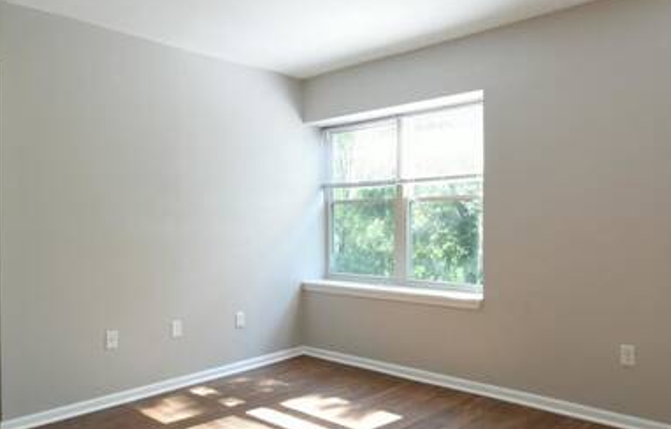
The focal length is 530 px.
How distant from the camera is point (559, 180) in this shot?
3.38m

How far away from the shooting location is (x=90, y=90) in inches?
145

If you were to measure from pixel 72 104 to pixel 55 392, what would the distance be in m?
1.86

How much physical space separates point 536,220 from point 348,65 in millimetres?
2154

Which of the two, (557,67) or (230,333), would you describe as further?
(230,333)

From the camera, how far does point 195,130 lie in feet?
14.0

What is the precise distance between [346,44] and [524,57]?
1351mm

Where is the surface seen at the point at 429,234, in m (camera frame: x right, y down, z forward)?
(0.80, 0.16, 4.44)

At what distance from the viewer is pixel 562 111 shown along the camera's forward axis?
335cm

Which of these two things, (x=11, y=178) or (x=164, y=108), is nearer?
(x=11, y=178)

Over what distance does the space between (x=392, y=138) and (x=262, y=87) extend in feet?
4.07

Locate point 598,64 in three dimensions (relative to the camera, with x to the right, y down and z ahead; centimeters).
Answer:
(163, -94, 317)

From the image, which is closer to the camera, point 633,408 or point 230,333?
point 633,408

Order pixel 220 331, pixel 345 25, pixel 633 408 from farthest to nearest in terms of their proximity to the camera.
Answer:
1. pixel 220 331
2. pixel 345 25
3. pixel 633 408

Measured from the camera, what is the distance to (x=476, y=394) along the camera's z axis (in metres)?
3.79

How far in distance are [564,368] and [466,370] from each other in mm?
742

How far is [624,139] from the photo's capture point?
3.08 meters

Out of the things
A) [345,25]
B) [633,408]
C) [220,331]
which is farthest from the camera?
[220,331]

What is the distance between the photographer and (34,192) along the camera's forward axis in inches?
136

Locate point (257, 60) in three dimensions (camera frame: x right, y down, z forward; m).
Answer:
(-0.65, -1.30, 4.48)

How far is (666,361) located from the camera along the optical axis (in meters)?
2.95

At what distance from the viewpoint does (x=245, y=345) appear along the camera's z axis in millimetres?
4616

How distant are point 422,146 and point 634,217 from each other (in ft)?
6.19
